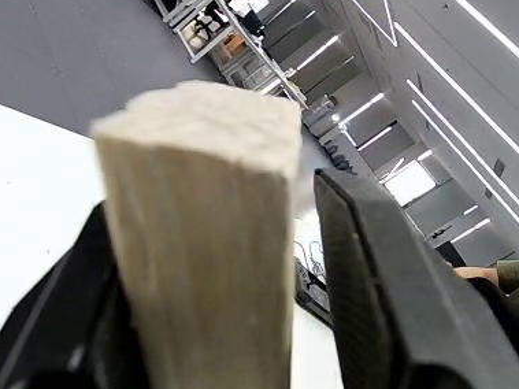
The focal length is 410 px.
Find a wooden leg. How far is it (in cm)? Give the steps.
Pixel: (208, 259)
Endpoints: (123, 283), (292, 283)
Span in the image = 292 - 123 = 169 px
Real span ~ 2.5 cm
Distance from the camera = focal length * real span / span in the image = 410 * 2.5 / 169 = 6.1 cm
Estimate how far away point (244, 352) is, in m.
0.066
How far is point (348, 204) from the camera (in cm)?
7.4
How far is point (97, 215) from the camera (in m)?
0.072
